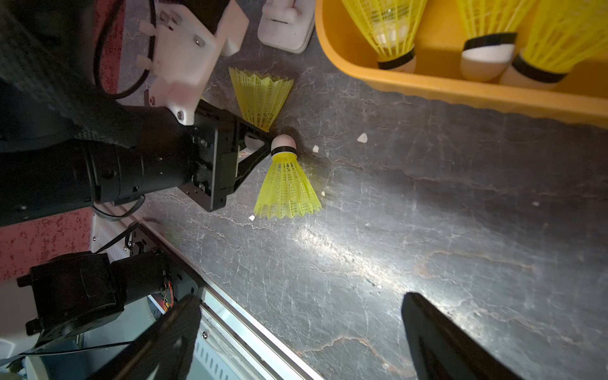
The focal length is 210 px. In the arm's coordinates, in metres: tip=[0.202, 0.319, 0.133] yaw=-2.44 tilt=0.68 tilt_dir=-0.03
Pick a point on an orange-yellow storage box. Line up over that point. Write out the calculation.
Orange-yellow storage box: at (427, 89)
Spot straight below the gripper: (368, 241)
Offset right in the image ≈ 0.046 m
Offset up in the image ≈ 0.099 m
Image right, in the arm's axes = (cos(yaw), sin(yaw)) = (cos(-2.44), sin(-2.44)) = (-0.764, -0.645)
Image up, in the arm's axes = (-sin(yaw), cos(yaw)) = (0.645, -0.764)
Move = offset right * image right + offset up * image up = 0.046 * (-0.764, -0.645) + 0.099 * (0.645, -0.764) = (0.029, -0.105) m
Target = tip + move = (0.202, 0.319) + (0.029, -0.105) = (0.231, 0.214) m
Length of the move = sqrt(0.029^2 + (-0.105)^2) = 0.109 m
Lined up before moving (within 0.02 m)? 0.109 >= 0.02, so no
